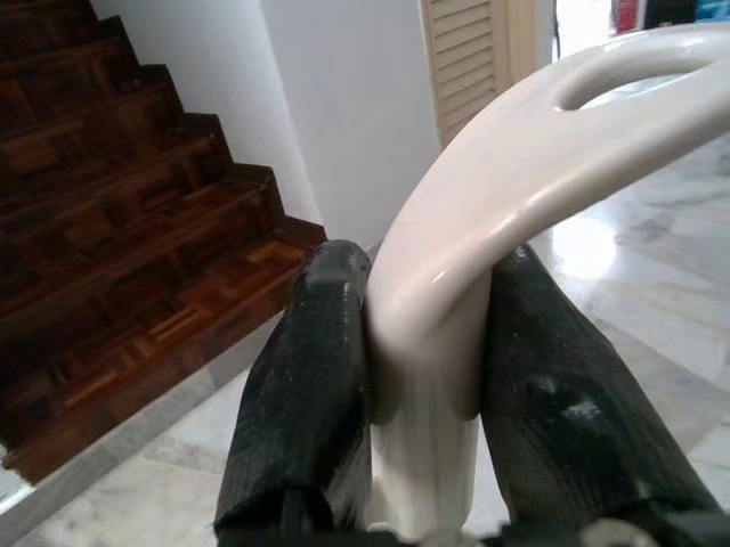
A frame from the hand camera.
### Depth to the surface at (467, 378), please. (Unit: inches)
2.8

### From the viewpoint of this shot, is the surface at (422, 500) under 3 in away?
no

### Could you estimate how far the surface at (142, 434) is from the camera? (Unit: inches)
41.6

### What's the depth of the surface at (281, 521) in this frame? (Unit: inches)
3.4

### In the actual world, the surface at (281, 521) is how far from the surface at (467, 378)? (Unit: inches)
1.8

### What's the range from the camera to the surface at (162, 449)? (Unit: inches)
41.2

